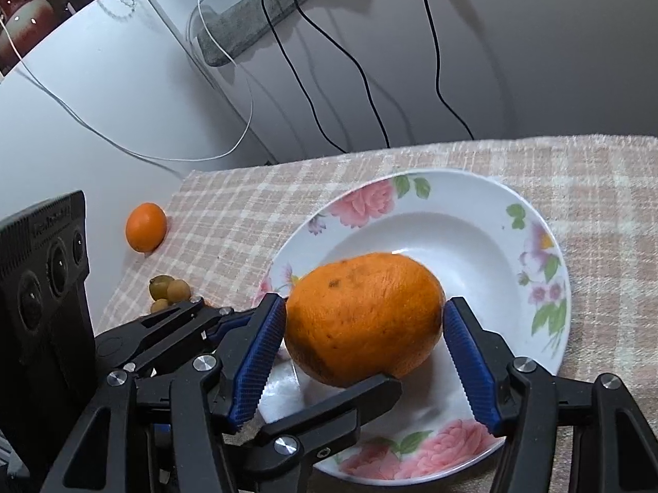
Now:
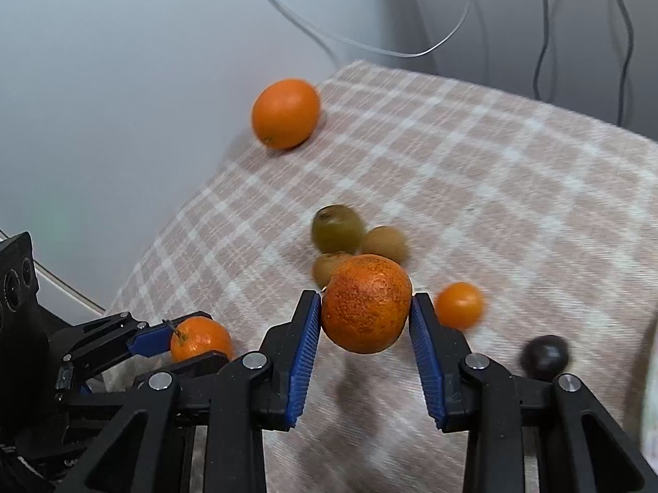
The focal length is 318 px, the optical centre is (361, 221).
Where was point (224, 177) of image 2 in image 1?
[125, 279]
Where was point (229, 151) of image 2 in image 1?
[125, 261]
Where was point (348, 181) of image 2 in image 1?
[175, 261]
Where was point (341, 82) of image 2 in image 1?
[180, 193]
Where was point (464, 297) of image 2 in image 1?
hidden
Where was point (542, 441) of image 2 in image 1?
on the gripper
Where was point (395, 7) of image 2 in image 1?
[216, 117]
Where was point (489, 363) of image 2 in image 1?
on the gripper
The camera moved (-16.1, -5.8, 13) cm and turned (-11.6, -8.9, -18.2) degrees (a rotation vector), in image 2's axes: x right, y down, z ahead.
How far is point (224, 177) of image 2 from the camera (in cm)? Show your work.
In image 1: (125, 279)
Lens distortion: too large to triangulate
Depth by eye ~ 31.9 cm
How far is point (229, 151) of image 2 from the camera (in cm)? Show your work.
In image 1: (125, 261)
Lens distortion: too large to triangulate
Depth by eye ~ 34.0 cm
